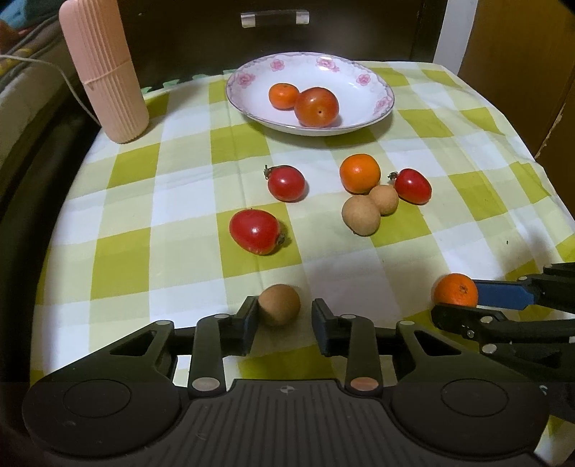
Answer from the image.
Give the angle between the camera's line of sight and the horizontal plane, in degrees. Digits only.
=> 58
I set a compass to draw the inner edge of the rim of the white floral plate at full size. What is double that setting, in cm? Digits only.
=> 17.4
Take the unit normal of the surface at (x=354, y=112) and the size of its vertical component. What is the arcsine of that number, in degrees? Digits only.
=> 79
